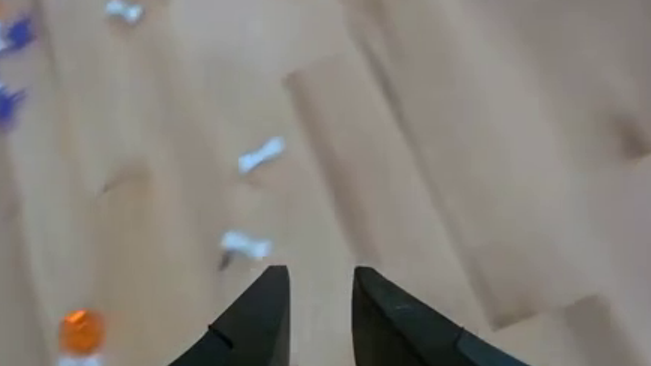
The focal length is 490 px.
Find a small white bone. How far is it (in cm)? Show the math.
Location: (272, 149)
Edges: (239, 166), (284, 143)
Apparent size = √((284 − 239)² + (166 − 143)²) = 51 px
Physical size ≈ 2.7 cm
Depth = focal length × physical size / apparent size = 490 × 2.7 / 51 = 25.9 cm
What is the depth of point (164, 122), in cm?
27.6
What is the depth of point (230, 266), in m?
0.246
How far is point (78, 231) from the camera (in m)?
0.279
